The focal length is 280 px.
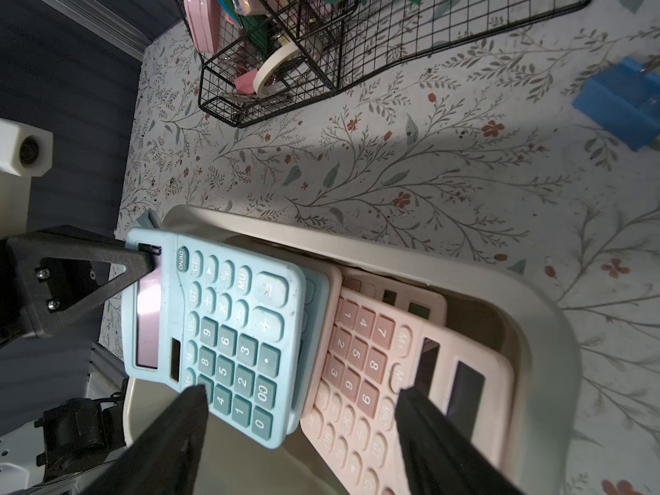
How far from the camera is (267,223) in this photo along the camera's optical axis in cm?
17.6

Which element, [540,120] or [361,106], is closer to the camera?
[540,120]

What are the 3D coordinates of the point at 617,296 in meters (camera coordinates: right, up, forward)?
(0.189, -0.030, 0.204)

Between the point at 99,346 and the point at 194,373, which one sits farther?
the point at 99,346

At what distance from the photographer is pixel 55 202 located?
56.5 centimetres

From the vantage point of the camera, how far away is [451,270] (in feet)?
0.39

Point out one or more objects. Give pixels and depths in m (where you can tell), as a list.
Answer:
- box (392,252): 0.133 m
- blue binder clip (635,105)

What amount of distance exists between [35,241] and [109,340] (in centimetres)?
59.5

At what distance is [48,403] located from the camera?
1.896 ft

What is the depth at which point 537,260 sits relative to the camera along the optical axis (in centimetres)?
22.6

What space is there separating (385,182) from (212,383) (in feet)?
0.76

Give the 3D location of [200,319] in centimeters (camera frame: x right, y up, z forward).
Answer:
(-8.9, -4.6, 18.2)

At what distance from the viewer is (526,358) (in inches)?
4.26

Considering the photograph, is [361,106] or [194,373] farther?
[361,106]

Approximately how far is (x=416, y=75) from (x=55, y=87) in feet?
2.51

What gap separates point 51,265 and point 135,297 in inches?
2.13

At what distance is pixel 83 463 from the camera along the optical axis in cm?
36.9

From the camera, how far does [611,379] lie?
201mm
